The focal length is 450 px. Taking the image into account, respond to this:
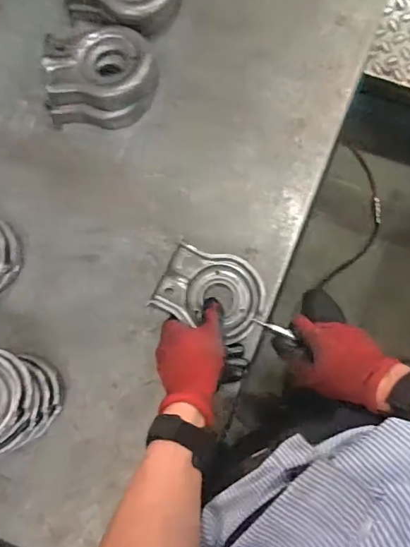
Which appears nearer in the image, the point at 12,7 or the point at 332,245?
the point at 12,7

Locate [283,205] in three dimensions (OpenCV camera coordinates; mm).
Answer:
(96, -80, 538)

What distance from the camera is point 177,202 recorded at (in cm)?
57.3

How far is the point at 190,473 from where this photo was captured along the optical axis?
1.184 ft

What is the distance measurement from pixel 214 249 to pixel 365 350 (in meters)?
0.214

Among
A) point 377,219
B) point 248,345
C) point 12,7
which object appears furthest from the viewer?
point 377,219

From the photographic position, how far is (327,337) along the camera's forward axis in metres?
0.478

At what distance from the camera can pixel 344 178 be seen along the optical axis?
1277 millimetres

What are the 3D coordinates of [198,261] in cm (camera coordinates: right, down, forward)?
(-0.5, -1.3, 54.9)

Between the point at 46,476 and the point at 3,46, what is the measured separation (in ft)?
1.739

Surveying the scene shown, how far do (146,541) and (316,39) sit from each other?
0.547 meters

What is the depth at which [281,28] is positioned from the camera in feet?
1.806

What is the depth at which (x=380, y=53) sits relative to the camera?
96.0 cm

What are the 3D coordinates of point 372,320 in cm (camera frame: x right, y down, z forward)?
(47.9, 13.4, 123.5)

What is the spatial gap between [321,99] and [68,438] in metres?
0.509

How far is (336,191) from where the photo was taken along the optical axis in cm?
129.1

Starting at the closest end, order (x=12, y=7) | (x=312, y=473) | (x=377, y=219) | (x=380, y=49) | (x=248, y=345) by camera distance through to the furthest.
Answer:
(x=312, y=473), (x=248, y=345), (x=12, y=7), (x=380, y=49), (x=377, y=219)

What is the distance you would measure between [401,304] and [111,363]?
0.937 m

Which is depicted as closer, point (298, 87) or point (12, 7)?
point (298, 87)

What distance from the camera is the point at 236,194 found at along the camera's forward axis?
558mm

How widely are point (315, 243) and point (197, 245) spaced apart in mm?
826

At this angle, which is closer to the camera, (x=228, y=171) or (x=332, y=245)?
(x=228, y=171)

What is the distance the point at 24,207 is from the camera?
0.588 meters
